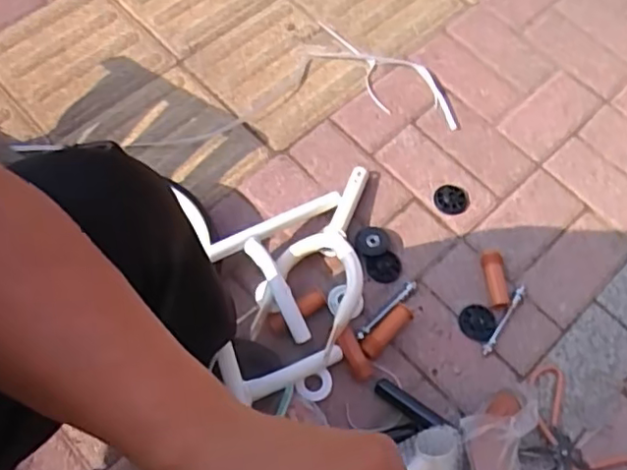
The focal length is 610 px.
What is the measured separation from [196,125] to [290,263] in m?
0.281

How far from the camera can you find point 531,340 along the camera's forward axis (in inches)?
34.10

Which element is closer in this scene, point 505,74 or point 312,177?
point 312,177

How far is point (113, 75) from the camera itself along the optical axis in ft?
3.223

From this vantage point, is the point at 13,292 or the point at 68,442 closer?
the point at 13,292

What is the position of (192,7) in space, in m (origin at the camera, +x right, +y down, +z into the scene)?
(-0.210, -0.393, 1.056)

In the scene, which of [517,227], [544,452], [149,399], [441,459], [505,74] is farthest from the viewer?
[505,74]

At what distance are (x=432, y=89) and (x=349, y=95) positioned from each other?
0.459 feet

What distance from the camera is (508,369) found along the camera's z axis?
846 millimetres

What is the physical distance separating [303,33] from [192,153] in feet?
0.974

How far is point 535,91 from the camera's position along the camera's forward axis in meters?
1.033

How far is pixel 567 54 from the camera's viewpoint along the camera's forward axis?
106.0 cm

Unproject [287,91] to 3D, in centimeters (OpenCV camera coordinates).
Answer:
(-4.3, -23.4, 99.9)

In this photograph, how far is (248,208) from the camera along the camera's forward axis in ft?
3.010

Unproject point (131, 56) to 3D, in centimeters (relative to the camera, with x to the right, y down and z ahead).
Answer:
(-30.3, -29.6, 101.5)

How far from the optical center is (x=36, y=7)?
3.360ft

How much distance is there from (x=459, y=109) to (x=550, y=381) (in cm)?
44.8

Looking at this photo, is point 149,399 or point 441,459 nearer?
point 149,399

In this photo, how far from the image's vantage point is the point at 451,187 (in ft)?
3.117

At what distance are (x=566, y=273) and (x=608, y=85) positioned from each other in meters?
0.366

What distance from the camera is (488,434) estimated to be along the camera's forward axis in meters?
0.726

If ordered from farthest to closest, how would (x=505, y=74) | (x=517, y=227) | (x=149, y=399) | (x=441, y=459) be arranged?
(x=505, y=74), (x=517, y=227), (x=441, y=459), (x=149, y=399)

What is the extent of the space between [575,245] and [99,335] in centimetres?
81.9
